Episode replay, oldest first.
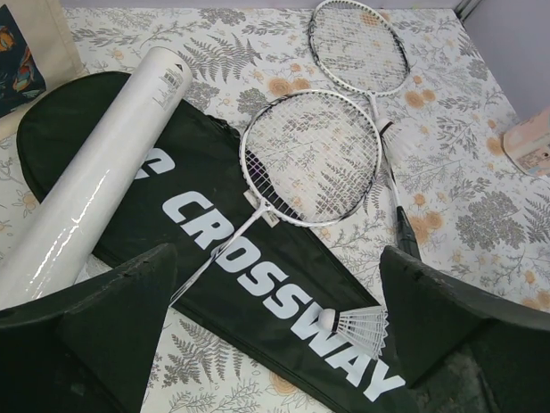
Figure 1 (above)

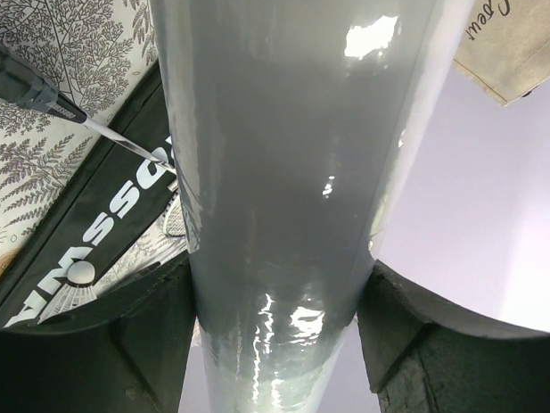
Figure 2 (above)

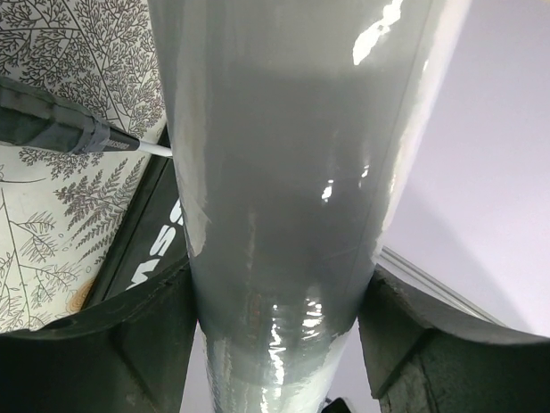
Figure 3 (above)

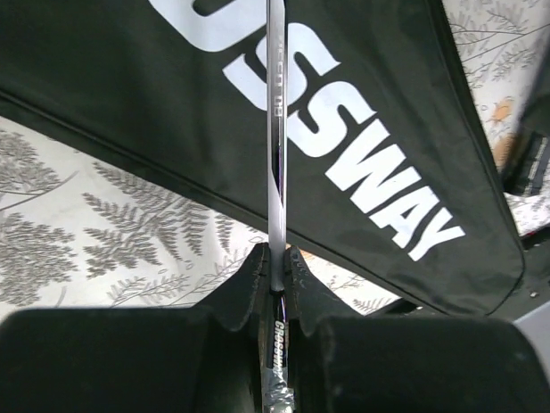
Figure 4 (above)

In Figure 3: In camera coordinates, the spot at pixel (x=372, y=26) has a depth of 0.058 meters.
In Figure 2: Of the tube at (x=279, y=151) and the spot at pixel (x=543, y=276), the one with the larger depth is the spot at pixel (x=543, y=276).
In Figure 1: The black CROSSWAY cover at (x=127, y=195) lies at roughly 0.427 meters from the camera.
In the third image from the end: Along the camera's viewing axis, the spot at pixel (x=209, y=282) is 0.108 meters out.
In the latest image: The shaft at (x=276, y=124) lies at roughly 0.120 meters from the camera.
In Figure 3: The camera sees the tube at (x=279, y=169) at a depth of 0.074 meters.
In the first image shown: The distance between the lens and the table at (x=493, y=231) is 0.571 meters.
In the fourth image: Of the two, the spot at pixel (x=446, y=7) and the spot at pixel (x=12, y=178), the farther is the spot at pixel (x=446, y=7).
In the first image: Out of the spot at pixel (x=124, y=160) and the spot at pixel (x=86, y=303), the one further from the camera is the spot at pixel (x=124, y=160).
